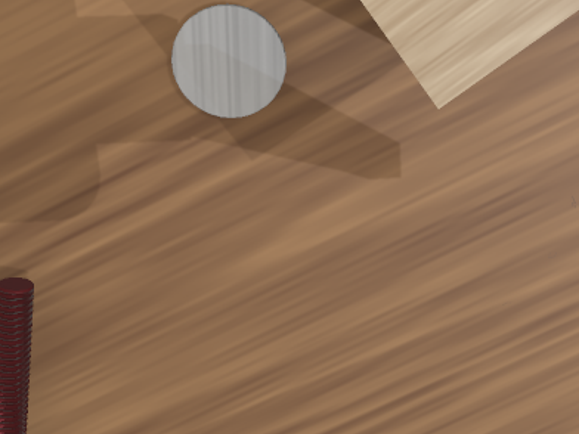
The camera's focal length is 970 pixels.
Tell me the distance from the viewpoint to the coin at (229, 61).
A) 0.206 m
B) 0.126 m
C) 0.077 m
A)
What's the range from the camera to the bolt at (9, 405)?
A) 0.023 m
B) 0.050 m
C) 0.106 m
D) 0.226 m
D)
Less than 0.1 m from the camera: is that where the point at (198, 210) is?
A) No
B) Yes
A)
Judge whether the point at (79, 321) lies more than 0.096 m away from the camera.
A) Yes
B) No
A)
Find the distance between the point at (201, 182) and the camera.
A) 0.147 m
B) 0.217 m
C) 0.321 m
B)
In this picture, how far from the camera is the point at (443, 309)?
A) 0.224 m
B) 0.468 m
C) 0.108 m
A)
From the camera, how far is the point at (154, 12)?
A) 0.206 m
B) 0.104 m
A)
